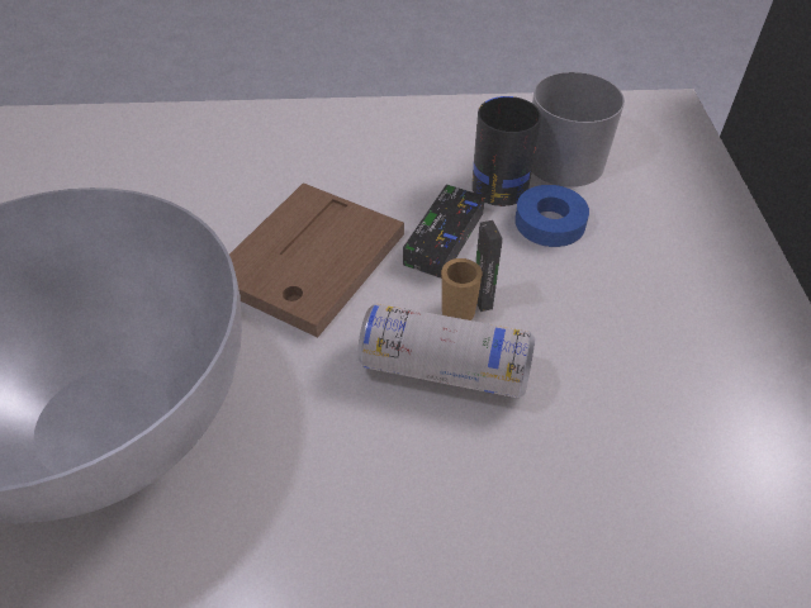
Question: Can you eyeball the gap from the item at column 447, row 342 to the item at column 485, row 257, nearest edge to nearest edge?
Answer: 1.6 inches

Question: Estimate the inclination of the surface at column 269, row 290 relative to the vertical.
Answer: 90°

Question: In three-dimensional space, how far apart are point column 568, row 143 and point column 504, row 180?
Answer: 2.9 inches

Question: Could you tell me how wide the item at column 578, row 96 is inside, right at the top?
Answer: 3.4 inches

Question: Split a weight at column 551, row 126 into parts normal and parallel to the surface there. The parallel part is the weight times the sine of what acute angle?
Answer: 88°

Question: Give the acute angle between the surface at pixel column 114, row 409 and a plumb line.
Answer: 90°

